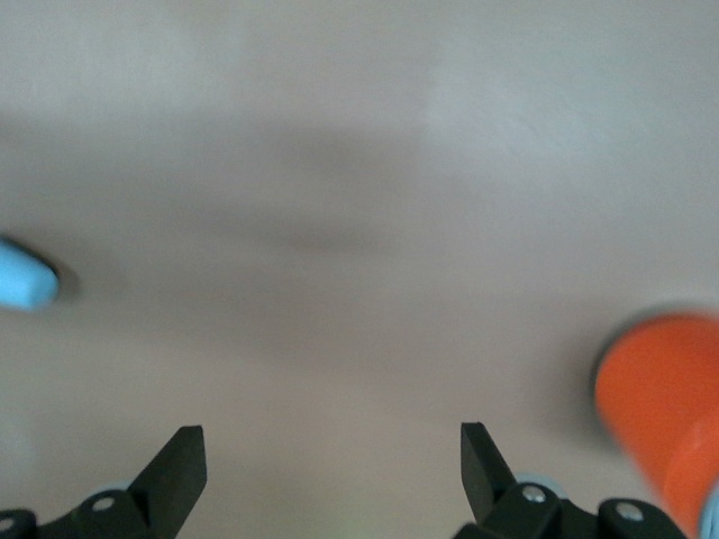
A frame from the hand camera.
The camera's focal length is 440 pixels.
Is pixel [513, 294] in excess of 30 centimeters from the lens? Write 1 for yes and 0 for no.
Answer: 1
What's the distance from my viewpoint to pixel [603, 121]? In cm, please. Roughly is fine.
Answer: approx. 43 centimeters
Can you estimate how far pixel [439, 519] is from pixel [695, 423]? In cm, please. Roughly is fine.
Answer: approx. 39 centimeters
